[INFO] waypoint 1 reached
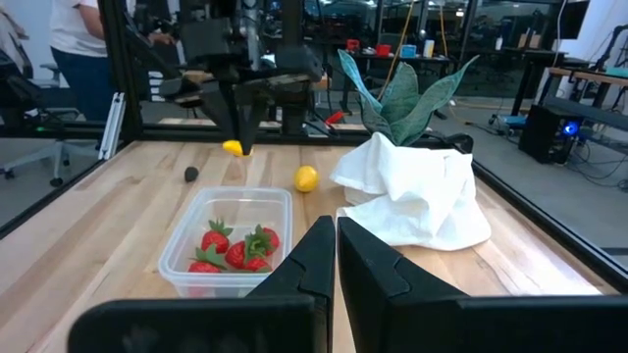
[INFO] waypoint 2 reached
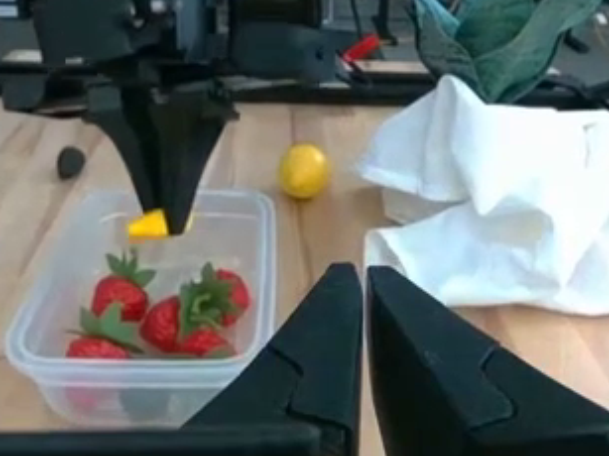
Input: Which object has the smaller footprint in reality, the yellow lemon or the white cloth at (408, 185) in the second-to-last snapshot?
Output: yellow lemon
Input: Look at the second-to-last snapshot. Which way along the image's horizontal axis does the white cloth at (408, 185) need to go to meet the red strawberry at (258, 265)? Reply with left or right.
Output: left
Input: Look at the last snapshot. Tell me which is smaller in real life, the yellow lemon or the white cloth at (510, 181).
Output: yellow lemon
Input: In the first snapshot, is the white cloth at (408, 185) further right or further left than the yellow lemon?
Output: right
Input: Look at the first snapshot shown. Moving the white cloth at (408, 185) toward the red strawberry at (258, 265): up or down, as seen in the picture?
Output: down
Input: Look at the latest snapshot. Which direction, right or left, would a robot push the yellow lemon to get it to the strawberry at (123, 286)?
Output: left
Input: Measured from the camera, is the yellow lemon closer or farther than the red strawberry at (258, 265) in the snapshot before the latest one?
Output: farther
